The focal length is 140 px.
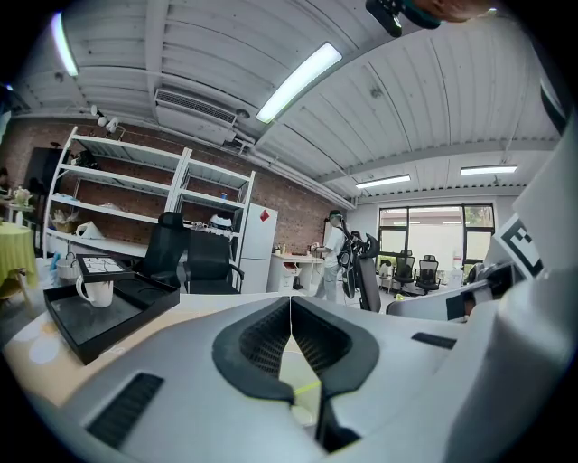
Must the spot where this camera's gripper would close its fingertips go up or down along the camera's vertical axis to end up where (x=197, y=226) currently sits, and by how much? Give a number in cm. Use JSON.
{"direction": "up", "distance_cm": 10.2}

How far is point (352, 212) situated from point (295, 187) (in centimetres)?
235.1

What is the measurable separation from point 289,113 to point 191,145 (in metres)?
1.723

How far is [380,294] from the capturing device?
277.9 centimetres

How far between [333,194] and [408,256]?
8.455ft

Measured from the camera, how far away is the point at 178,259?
3.410 ft

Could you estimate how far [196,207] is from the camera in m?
1.900

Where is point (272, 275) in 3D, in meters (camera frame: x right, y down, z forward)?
(-0.318, 0.861, 2.542)

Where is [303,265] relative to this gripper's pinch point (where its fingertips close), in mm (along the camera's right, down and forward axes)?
(320, 705, 2798)

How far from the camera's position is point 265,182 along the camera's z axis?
2.701 meters

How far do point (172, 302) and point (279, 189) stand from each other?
2.851 m

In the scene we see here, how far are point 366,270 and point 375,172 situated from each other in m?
2.830

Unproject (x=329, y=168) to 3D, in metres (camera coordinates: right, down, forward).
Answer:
(0.932, -1.434, 2.924)

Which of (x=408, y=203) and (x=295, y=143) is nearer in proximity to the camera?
(x=295, y=143)

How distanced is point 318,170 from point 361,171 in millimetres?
1020

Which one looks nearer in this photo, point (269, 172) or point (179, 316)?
point (179, 316)

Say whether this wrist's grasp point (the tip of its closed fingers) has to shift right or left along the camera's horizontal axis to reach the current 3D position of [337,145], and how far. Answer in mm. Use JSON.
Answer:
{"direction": "right", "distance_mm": 856}

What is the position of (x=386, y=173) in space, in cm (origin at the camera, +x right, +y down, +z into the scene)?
(217.9, -129.0, 254.9)

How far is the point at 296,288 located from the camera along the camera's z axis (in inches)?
110.55

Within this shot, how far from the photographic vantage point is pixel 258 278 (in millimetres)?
2039

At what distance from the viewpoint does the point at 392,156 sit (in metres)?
1.975

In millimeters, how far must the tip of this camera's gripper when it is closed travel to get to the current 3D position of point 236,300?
417

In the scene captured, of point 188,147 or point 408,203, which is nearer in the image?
point 188,147

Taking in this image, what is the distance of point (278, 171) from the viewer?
2.674m

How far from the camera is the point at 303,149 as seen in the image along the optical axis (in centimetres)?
242.3

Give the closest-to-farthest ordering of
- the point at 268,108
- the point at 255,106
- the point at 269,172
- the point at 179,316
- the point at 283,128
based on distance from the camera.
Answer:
the point at 179,316, the point at 268,108, the point at 255,106, the point at 283,128, the point at 269,172

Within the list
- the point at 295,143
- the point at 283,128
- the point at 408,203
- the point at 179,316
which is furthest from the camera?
the point at 408,203
